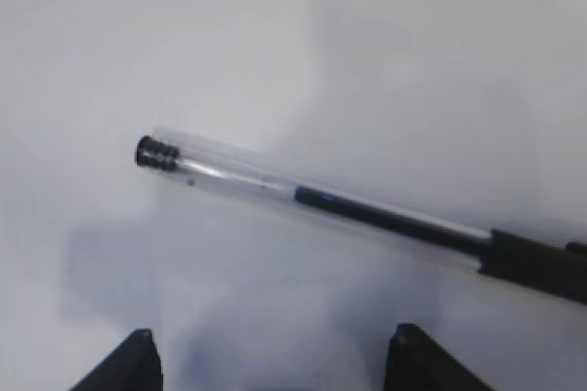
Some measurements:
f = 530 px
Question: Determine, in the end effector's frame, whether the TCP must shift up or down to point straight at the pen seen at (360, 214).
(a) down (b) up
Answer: b

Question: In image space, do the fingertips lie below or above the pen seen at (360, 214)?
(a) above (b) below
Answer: b

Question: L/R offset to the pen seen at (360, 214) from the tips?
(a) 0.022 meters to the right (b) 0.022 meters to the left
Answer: a

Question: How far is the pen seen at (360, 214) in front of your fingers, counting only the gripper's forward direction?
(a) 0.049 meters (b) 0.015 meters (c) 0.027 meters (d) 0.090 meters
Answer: b

